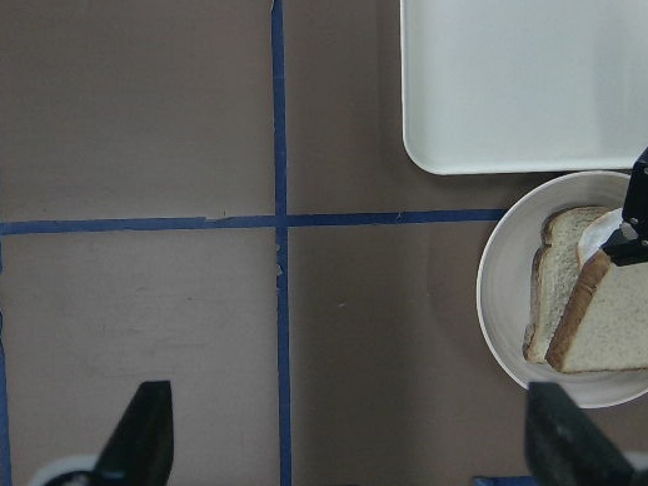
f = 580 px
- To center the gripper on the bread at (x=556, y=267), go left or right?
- Right, I think.
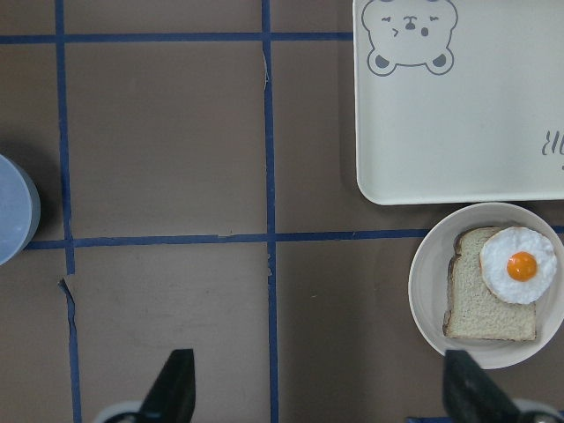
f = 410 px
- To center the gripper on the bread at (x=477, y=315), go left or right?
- Right, I think.
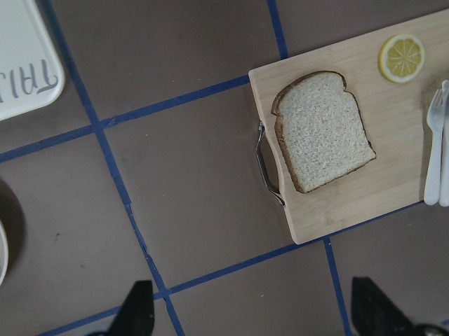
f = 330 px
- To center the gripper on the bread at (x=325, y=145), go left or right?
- Right, I think.
